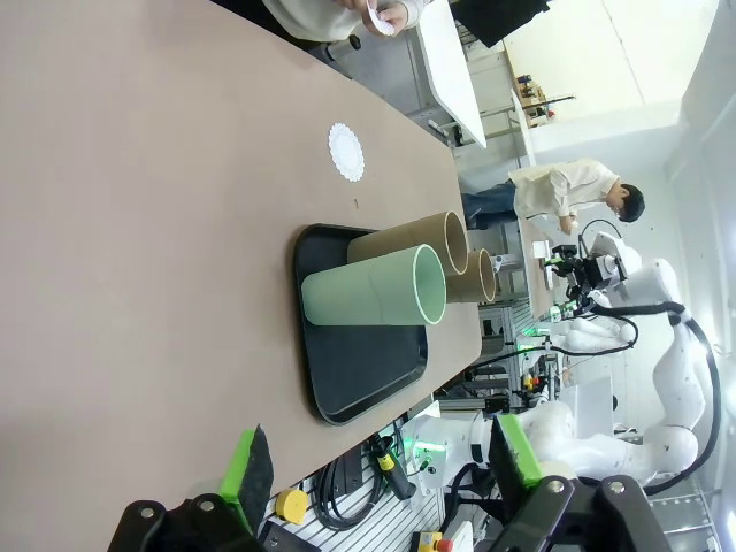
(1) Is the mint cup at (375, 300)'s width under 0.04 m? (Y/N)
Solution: N
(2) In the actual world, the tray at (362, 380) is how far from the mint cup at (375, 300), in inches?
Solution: 7.9 in
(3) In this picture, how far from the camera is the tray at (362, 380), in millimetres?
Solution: 593 mm
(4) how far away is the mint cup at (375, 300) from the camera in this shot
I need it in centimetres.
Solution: 43.6 cm
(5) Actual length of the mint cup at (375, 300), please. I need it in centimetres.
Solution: 17.2 cm
